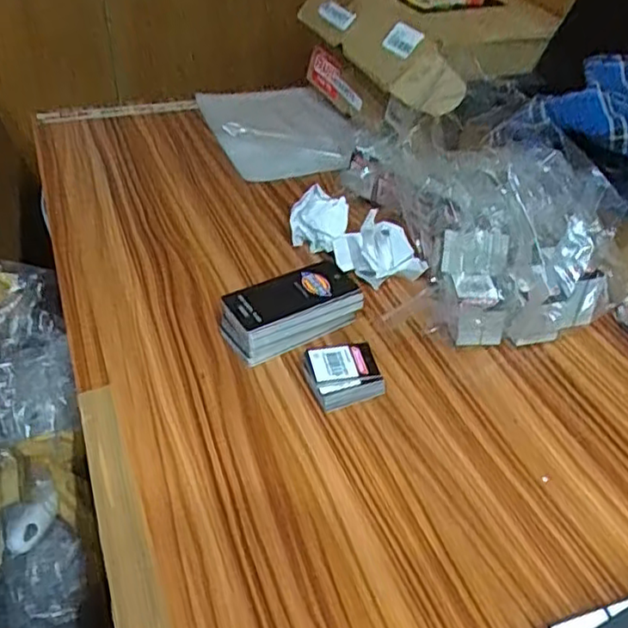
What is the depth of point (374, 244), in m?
0.580
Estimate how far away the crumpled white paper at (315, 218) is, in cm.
64.2
